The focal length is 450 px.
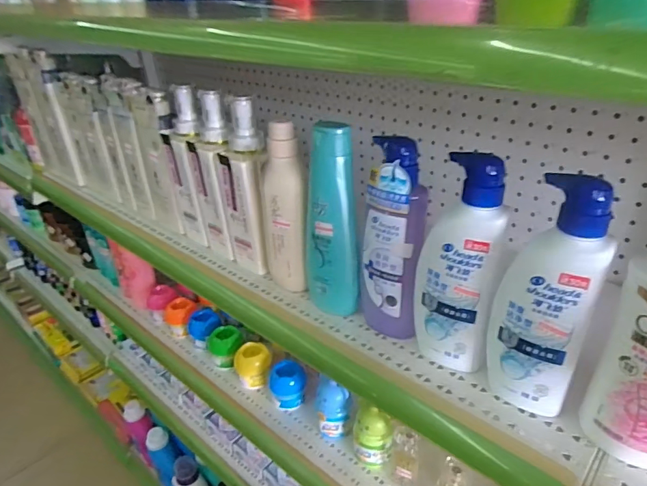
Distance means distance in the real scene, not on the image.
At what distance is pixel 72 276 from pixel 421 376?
3.851 ft

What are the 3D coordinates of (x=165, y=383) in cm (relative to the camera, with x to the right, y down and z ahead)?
(-43.1, 38.6, 123.3)

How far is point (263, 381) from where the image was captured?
2.724ft

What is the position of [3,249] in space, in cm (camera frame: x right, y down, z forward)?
(-155.8, 3.6, 228.8)

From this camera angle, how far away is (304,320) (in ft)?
1.779

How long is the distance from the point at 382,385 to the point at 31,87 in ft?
3.125

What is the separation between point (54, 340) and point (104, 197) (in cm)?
151.6

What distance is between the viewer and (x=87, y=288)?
4.022 feet

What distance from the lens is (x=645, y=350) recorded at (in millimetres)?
305

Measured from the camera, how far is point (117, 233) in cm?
83.0

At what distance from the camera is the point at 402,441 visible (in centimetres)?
60.4

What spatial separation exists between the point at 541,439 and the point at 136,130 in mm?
713

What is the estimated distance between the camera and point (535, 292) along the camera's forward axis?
350mm

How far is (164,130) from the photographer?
684 millimetres

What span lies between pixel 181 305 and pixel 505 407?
0.745 metres

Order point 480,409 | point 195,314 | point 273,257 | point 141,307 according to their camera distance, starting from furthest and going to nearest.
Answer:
1. point 141,307
2. point 195,314
3. point 273,257
4. point 480,409

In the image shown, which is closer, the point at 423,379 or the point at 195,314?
the point at 423,379

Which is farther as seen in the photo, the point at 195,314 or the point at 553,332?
the point at 195,314

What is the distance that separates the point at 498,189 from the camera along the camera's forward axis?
0.374m

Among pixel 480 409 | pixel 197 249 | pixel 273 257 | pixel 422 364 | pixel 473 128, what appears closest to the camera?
pixel 480 409

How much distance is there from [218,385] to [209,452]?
0.361 meters

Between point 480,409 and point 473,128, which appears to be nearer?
point 480,409

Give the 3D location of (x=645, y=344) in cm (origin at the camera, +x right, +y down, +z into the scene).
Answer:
(23.3, 7.3, 30.3)
